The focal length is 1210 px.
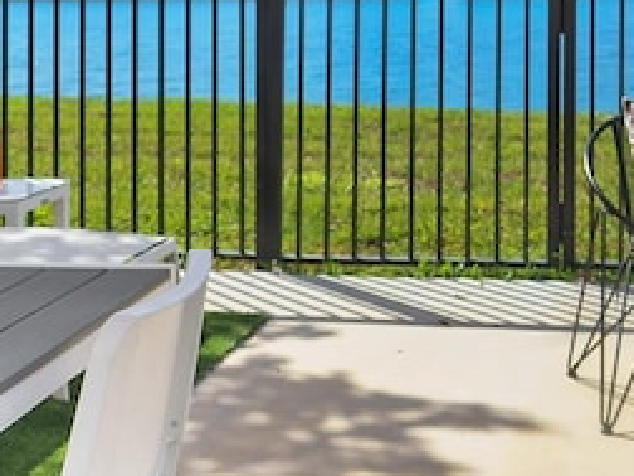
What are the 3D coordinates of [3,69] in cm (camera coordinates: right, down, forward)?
(-127, -70, 517)

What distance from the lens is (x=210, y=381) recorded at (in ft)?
11.1

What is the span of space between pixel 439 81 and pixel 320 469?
9.37 feet

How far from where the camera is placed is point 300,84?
16.6ft

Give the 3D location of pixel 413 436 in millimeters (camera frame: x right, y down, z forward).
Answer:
(231, 470, 2887)

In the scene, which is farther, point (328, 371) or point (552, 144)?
point (552, 144)

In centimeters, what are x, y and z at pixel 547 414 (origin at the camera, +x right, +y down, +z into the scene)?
(58, 45, 303)

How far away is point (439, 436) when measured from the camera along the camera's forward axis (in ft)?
9.45

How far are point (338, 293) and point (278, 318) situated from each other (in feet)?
1.40

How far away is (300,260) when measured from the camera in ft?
16.0

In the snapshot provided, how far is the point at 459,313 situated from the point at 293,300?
0.61 m

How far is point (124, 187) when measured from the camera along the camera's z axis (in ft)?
23.4

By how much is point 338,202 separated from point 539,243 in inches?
53.2

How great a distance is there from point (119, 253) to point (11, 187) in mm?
792

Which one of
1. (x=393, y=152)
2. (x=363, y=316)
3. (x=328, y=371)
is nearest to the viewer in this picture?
(x=328, y=371)

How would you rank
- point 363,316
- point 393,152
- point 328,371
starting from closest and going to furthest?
point 328,371, point 363,316, point 393,152

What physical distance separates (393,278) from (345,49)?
511 inches

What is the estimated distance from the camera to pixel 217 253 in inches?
198

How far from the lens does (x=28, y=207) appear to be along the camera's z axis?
3.67 metres

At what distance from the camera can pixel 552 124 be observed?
4585mm

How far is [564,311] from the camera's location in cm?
411
